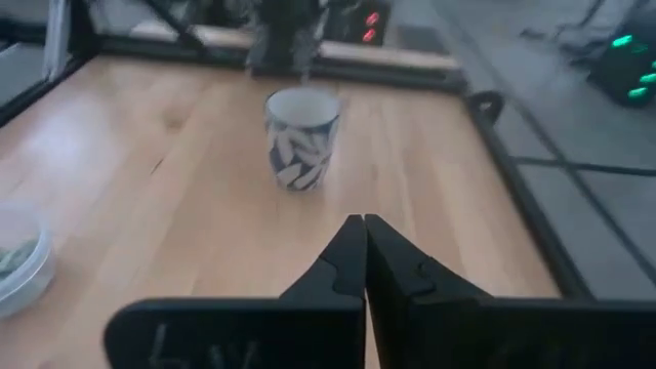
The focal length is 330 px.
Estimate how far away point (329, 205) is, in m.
0.41
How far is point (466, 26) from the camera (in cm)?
411.4
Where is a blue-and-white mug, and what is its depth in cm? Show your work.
Position in the image: (301, 108)
Edges: (302, 87), (302, 190)
Apparent span = 190 - 87 = 103 px
Actual span: about 12.5 cm
Depth = focal length * actual span / apparent span = 330 * 12.5 / 103 = 40.0 cm
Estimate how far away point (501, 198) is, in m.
0.46
